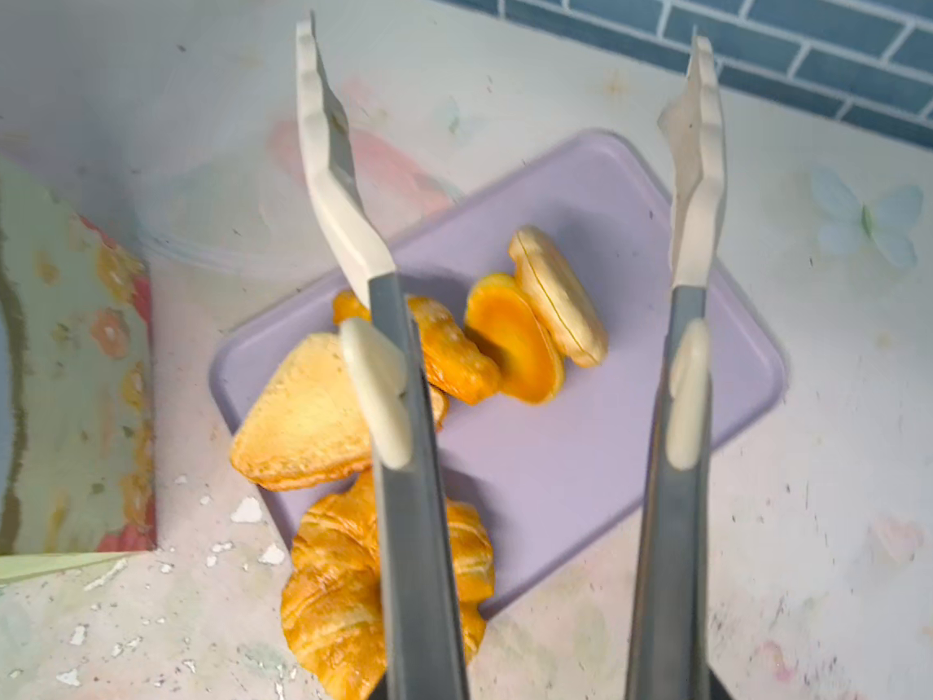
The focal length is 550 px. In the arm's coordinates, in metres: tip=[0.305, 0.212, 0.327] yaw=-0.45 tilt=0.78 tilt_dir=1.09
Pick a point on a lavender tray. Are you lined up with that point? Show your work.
Lavender tray: at (544, 465)
Where the gripper would land, going straight down: (518, 592)
Gap right in the picture ~ 0.019 m
Gap up in the picture ~ 0.082 m
Picture right, in the arm's axes = (cos(yaw), sin(yaw)) = (cos(-0.45), sin(-0.45)) = (0.900, -0.435)
Picture up, in the arm's axes = (-sin(yaw), cos(yaw)) = (0.435, 0.900)
Move = gap right * picture right + gap up * picture up = 0.019 * (0.900, -0.435) + 0.082 * (0.435, 0.900) = (0.053, 0.066) m
Goal = tip + move = (0.305, 0.212) + (0.053, 0.066) = (0.358, 0.278) m
Distance to move = sqrt(0.053**2 + 0.066**2) = 0.085 m
Lined up (within 0.02 m)? 0.085 >= 0.02, so no
